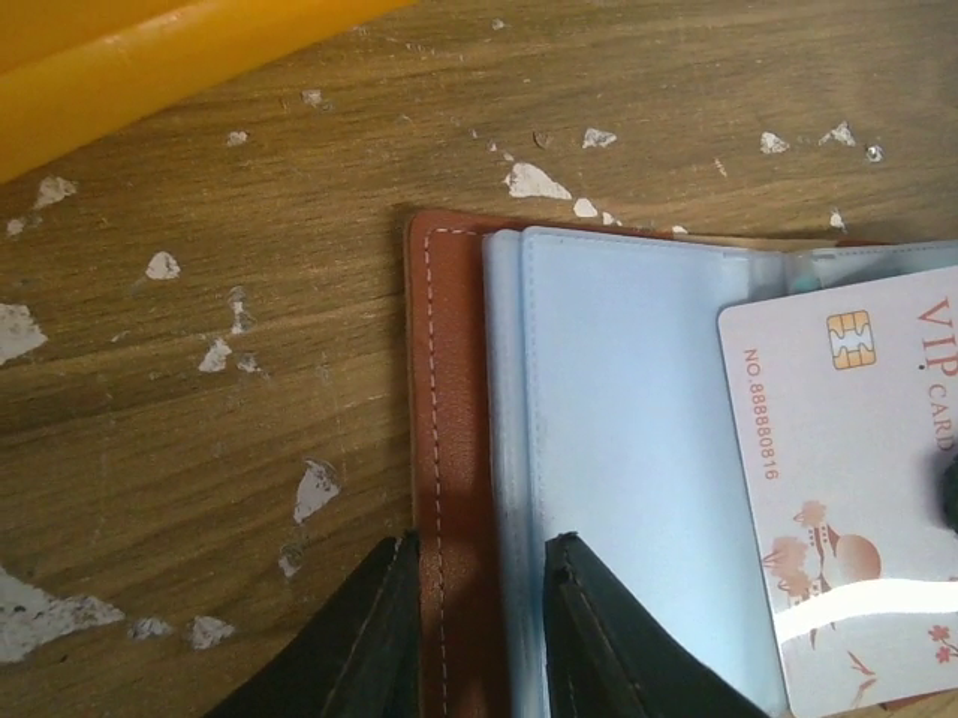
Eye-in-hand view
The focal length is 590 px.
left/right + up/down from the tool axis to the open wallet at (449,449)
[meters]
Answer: 0.005 left and 0.016 up
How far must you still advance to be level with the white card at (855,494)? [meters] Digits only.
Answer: 0.023
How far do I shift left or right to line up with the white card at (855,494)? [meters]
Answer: 0.076 right
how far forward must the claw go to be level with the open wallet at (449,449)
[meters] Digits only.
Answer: 0.013
